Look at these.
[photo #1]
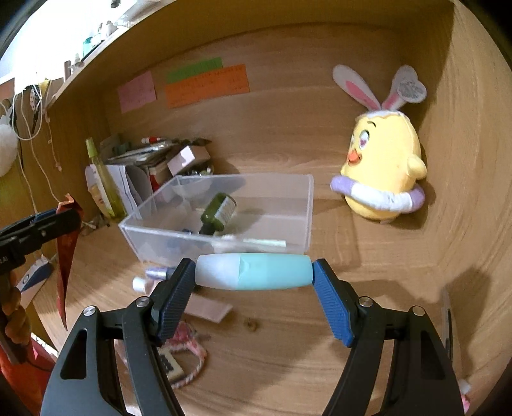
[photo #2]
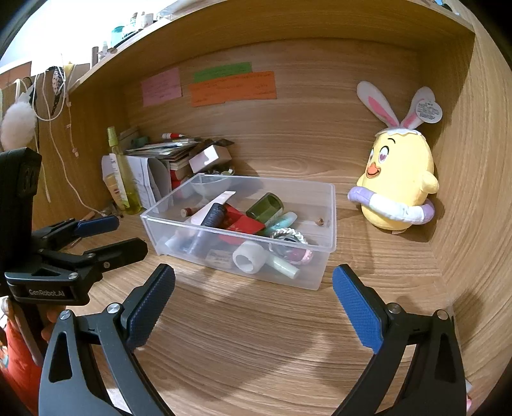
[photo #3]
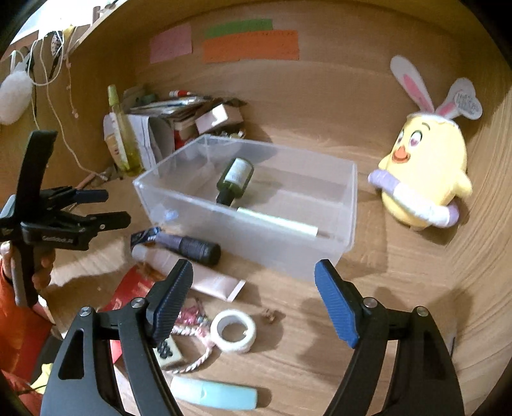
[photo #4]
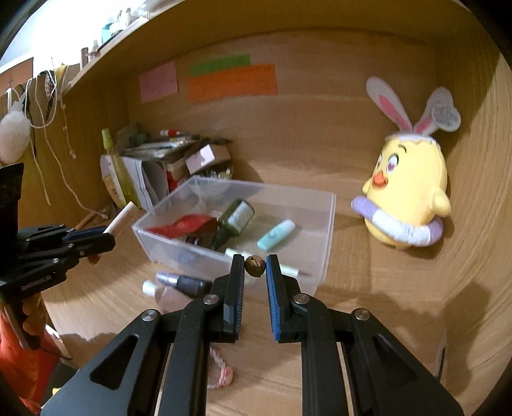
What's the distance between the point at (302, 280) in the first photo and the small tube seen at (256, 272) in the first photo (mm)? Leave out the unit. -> 28
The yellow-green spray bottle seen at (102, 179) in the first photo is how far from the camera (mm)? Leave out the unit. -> 349
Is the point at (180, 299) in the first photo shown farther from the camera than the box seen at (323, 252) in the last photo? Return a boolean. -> false
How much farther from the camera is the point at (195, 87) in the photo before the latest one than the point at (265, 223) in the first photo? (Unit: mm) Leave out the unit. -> 56
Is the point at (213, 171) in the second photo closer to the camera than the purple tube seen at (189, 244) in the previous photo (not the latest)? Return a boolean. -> false
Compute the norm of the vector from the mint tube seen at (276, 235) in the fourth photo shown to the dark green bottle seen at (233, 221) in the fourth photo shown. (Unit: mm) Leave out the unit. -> 68
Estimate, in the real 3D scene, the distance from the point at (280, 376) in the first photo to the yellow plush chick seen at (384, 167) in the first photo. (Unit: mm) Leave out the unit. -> 271
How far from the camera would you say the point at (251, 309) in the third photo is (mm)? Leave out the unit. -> 178
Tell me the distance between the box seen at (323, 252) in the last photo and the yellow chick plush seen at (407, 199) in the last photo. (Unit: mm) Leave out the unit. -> 138
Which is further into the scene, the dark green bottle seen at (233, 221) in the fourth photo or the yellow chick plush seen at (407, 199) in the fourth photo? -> dark green bottle
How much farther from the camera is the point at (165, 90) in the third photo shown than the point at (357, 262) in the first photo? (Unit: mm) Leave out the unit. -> 185
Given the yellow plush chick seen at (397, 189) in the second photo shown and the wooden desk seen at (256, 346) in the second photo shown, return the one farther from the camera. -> yellow plush chick
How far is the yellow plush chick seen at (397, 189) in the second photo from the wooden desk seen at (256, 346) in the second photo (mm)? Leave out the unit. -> 272
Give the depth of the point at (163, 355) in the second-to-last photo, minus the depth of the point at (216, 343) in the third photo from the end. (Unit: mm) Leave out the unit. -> -44
